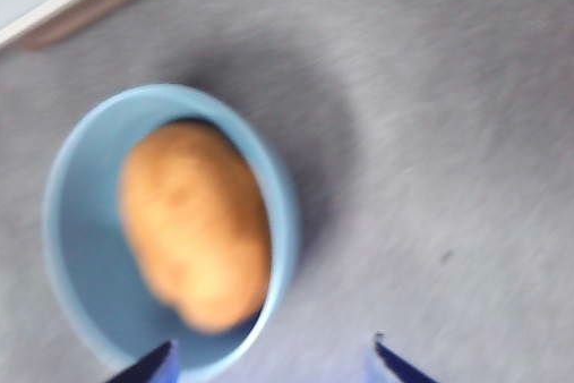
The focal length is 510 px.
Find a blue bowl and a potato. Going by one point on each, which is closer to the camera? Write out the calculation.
Blue bowl: pixel (111, 307), depth ~ 24.4 cm
Potato: pixel (191, 202), depth ~ 19.9 cm
Compare the depths: 19.9 < 24.4
Closer to the camera: potato
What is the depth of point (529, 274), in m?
0.202
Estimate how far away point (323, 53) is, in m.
0.227
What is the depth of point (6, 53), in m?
0.314
